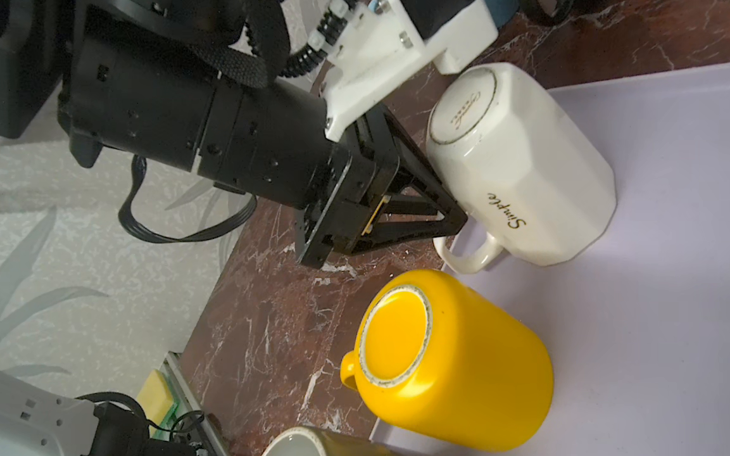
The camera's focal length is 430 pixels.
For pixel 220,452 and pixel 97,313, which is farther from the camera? pixel 97,313
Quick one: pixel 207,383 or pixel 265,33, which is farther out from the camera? pixel 207,383
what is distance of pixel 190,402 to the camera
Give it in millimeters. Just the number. 621
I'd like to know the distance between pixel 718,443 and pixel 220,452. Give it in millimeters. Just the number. 475
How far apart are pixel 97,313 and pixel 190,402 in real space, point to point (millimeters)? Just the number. 239
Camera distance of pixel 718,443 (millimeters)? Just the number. 173
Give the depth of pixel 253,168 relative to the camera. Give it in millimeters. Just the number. 211
